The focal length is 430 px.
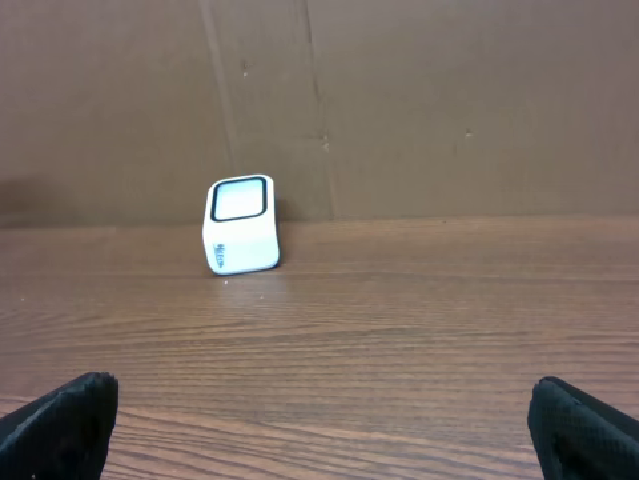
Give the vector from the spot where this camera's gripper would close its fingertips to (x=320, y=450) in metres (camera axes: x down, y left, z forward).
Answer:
(0.109, 0.001, 0.201)

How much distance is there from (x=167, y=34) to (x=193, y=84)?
0.240 ft

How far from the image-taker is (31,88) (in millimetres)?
696

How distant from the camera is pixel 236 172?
666mm

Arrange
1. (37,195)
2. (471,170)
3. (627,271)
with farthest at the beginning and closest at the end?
(37,195)
(471,170)
(627,271)

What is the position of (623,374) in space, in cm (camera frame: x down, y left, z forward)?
(10.0, -22.7, 31.7)

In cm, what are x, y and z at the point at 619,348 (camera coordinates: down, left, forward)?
(8.7, -24.0, 33.9)

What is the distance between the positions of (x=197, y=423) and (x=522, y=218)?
1.548ft

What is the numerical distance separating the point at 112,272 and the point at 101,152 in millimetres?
240

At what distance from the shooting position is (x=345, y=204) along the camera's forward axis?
2.103 ft

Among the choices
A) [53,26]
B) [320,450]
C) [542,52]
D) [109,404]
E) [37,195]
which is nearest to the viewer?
[109,404]

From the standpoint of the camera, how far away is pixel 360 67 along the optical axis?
1.802 feet

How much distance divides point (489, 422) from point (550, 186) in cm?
37.0

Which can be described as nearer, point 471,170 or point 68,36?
point 471,170

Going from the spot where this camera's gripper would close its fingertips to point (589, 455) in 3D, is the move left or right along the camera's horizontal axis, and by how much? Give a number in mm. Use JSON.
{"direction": "right", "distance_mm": 46}

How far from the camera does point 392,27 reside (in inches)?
20.43

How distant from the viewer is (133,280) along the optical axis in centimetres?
56.3

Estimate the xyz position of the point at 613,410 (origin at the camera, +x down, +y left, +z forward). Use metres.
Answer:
(0.030, -0.051, 0.074)

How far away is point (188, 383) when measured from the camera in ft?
1.224

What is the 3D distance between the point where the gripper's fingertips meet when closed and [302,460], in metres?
0.226

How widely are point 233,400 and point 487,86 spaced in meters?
0.452

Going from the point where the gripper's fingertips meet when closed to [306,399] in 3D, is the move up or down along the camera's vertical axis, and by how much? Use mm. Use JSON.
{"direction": "down", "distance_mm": 90}

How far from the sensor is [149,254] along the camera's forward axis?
63.1cm

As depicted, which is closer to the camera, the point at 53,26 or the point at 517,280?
the point at 517,280

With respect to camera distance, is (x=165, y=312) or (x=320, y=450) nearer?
(x=320, y=450)

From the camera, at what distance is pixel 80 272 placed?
60.6 centimetres

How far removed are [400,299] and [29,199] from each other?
2.414 feet
